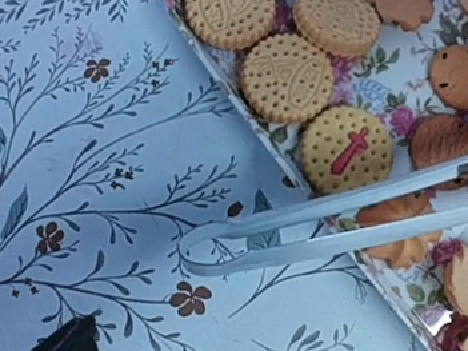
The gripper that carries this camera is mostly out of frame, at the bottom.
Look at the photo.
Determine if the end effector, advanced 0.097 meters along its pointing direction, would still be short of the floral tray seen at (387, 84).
Yes
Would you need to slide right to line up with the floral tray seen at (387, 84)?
Yes
